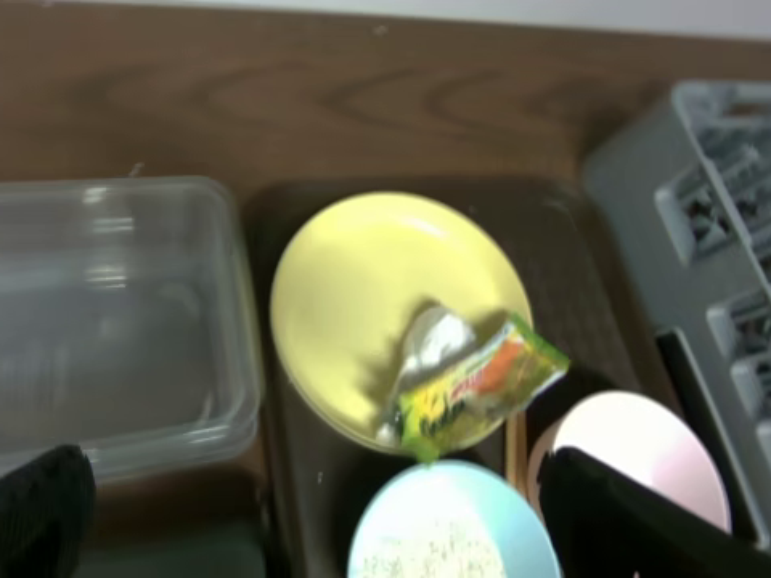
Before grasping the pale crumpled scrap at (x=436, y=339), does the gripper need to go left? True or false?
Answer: False.
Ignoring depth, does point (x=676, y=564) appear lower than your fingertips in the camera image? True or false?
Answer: True.
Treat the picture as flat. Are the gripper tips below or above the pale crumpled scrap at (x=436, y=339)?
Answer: Below.
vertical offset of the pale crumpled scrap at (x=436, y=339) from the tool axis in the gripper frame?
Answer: Down: 104 millimeters.
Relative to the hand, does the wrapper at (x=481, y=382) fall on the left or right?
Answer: Right.
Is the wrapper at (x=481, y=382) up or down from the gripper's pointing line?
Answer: Down.
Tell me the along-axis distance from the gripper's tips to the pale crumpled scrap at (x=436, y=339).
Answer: 217 millimeters.
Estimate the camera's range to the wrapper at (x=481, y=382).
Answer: 336 millimeters.
